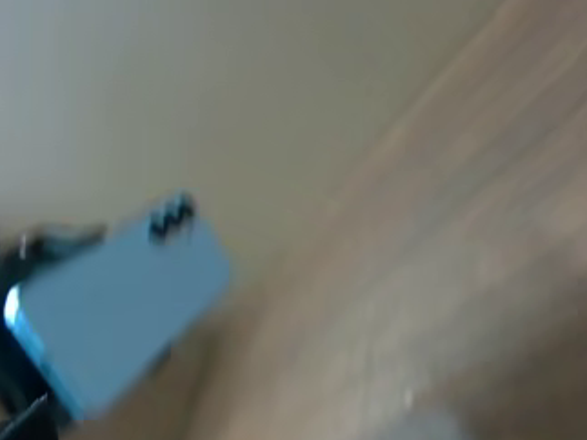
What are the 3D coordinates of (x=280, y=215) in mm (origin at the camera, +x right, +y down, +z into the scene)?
(-16, -7, 871)

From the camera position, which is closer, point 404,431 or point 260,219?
point 404,431

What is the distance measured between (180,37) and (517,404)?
542 mm

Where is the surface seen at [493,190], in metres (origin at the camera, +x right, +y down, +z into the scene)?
(0.146, -0.022, 0.418)

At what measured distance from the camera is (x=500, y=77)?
19.11 inches

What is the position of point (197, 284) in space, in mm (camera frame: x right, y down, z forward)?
(-58, 39, 365)

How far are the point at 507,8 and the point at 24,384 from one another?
0.492 m

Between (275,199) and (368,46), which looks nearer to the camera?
(368,46)

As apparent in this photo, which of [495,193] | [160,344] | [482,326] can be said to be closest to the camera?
[160,344]

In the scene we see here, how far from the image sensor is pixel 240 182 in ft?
2.747

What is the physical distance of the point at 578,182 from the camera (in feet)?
1.085

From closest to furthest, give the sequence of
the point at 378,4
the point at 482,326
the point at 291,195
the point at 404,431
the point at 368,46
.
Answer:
the point at 482,326, the point at 404,431, the point at 378,4, the point at 368,46, the point at 291,195

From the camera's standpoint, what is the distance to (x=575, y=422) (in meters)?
0.258

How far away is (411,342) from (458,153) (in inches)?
6.75

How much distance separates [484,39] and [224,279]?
0.357 metres

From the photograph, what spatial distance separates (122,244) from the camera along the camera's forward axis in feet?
1.087

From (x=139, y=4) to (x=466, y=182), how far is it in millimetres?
416

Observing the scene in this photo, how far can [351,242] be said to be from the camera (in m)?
0.646

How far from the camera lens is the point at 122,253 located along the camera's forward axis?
1.076 feet

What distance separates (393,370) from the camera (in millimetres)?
436

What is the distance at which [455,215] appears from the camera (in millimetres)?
454

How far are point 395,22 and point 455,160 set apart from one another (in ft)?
0.629

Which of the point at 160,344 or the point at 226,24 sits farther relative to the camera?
the point at 226,24
